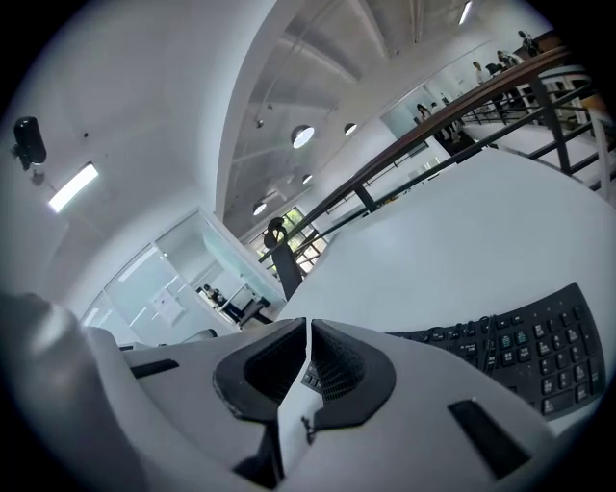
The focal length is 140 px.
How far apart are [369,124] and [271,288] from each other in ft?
20.531

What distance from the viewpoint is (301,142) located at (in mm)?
2381

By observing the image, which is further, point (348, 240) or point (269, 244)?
point (269, 244)

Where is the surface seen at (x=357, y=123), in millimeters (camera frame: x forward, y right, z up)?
(4250, 1772, 4628)

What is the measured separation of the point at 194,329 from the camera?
5.006 ft

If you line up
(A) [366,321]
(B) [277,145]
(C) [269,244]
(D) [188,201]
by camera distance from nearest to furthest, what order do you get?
(A) [366,321]
(C) [269,244]
(D) [188,201]
(B) [277,145]

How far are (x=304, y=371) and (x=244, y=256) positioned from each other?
7.320ft

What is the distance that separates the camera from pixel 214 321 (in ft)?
5.573

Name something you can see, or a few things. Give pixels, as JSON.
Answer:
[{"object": "keyboard", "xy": [525, 341]}]

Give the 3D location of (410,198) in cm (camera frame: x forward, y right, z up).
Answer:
(57.1, 46.3, 23.1)

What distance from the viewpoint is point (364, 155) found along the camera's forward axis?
500.5 centimetres

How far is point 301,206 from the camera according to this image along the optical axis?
6.788 metres

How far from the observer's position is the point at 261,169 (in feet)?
14.138

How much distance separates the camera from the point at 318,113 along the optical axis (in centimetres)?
357.9

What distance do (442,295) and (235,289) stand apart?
14.968 feet

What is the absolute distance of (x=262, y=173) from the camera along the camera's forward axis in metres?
4.560

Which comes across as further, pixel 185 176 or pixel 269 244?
pixel 185 176

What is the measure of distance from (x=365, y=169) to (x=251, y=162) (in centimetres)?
402.3
